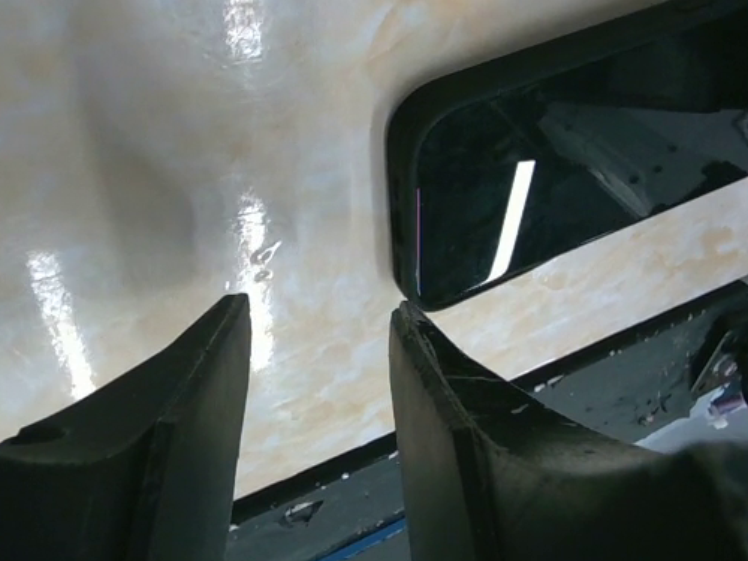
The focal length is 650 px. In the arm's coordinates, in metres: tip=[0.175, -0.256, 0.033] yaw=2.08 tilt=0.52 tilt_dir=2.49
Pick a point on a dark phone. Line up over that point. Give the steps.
Dark phone: at (557, 142)
Going straight down, the gripper lands at: (270, 257)
Gap right in the image ≈ 0.079 m
Gap up in the image ≈ 0.020 m
Image right, in the arm's axes = (cos(yaw), sin(yaw)) = (cos(2.08), sin(2.08)) = (-0.487, 0.873)
Image up, in the arm's axes = (-sin(yaw), cos(yaw)) = (-0.873, -0.487)
Move = gap right × image right + gap up × image up = 0.079 × (-0.487, 0.873) + 0.020 × (-0.873, -0.487) = (-0.056, 0.059) m
Goal = tip + move = (0.175, -0.256) + (-0.056, 0.059) = (0.119, -0.197) m
Distance to move = √((-0.056)² + 0.059²) = 0.081 m
Lined up before the move (within 0.02 m)? 0.081 ≥ 0.02, so no
